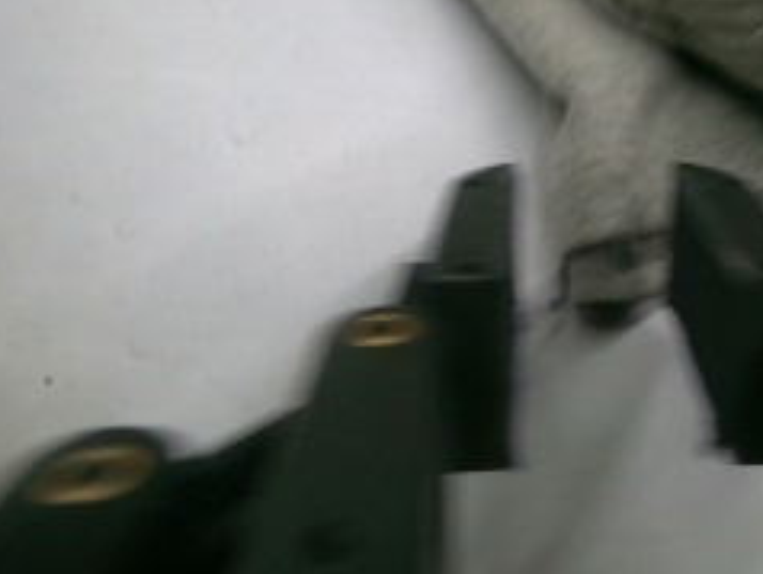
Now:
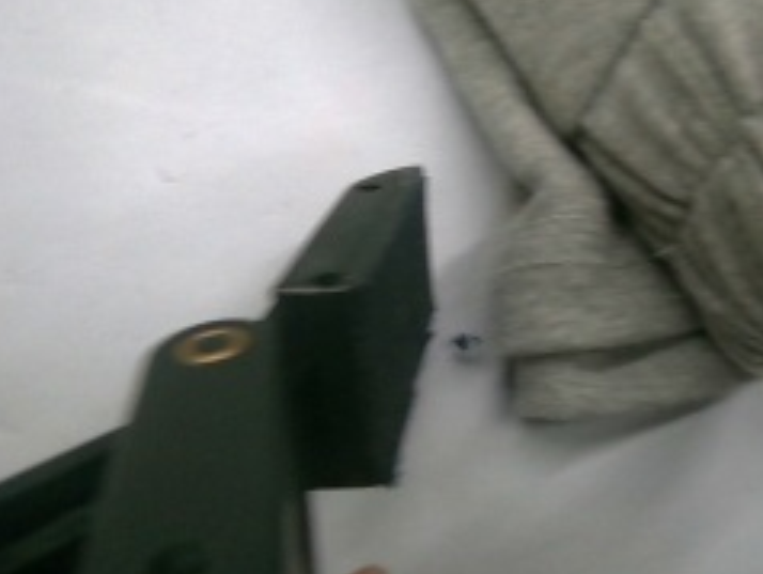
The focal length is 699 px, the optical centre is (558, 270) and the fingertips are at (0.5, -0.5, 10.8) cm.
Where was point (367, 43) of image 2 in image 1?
[396, 8]
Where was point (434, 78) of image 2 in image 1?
[461, 29]
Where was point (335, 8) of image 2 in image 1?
out of view
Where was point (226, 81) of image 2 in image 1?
[275, 54]
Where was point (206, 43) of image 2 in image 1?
[252, 23]
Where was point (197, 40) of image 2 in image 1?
[243, 22]
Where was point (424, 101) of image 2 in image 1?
[456, 50]
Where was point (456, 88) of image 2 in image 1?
[488, 26]
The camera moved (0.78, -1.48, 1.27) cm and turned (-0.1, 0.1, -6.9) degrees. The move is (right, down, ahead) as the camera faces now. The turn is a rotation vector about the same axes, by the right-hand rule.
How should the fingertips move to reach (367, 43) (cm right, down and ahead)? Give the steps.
In image 1: (396, 8)
Lens distortion: small
Without the rotation = (396, 8) rotated by (0.1, -0.1, 6.9) degrees = (427, -11)
Shift in x = 427 − 367 = 60 px
Pixels from centre = 427 − 558 = -131 px
Depth = (focal length × move right − pixels from centre × move ahead) ÷ shift = (699 × 0.78 − (-131) × 1.27) ÷ 60 = (545.22 − (-166.37)) ÷ 60 = 711.59 ÷ 60 = 11.9 cm
Right of the camera = (x − centre x) × depth ÷ focal length = (367 − 558) × 11.9 ÷ 699 = -3.3 cm
Down from the camera = (y − centre y) × depth ÷ focal length = (43 − 270) × 11.9 ÷ 699 = -3.9 cm
Offset = (right, down, depth) − fingertips = (-3.3, -3.9, 11.9) − (0.5, -0.5, 10.8) = (-3.8, -3.4, 1.1) cm
Between the fingers? no
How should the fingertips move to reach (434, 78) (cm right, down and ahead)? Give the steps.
In image 1: (461, 29)
Lens distortion: small
Without the rotation = (461, 29) rotated by (0.1, -0.1, 6.9) degrees = (489, 18)
Shift in y = 18 − 78 = -60 px
Pixels from centre = 18 − 270 = -252 px
Depth = (focal length × move down − pixels from centre × move ahead) ÷ shift = (699 × (-1.48) − (-252) × 1.27) ÷ (-60) = (-1034.52 − (-320.04)) ÷ (-60) = -714.48 ÷ (-60) = 11.9 cm
Right of the camera = (x − centre x) × depth ÷ focal length = (434 − 558) × 11.9 ÷ 699 = -2.1 cm
Down from the camera = (y − centre y) × depth ÷ focal length = (78 − 270) × 11.9 ÷ 699 = -3.3 cm
Offset = (right, down, depth) − fingertips = (-2.1, -3.3, 11.9) − (0.5, -0.5, 10.8) = (-2.6, -2.8, 1.1) cm
Between the fingers? no
